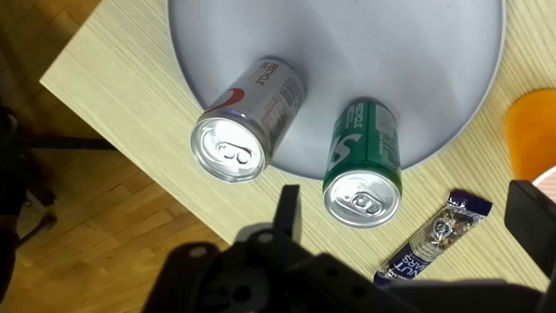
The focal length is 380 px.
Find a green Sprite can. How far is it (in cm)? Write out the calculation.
Pixel: (364, 159)
Opposite edges: (327, 164), (400, 164)
Size in the image = 400 - 327 = 73 px
Real size: about 5.2 cm
Distance = focal length * real size / size in the image = 380 * 5.2 / 73 = 27.1 cm
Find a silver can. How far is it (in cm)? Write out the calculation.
Pixel: (255, 117)
Opposite edges: (223, 93), (277, 147)
Size in the image = sqrt((277 - 223)^2 + (147 - 93)^2) = 76 px
Real size: about 5.3 cm
Distance = focal length * real size / size in the image = 380 * 5.3 / 76 = 26.5 cm
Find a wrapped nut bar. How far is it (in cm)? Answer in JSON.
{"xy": [433, 237], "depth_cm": 39.4}
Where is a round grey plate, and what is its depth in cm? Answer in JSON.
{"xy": [402, 33], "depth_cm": 30.0}
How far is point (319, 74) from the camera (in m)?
0.33
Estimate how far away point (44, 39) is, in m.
1.19
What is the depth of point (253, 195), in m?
0.42
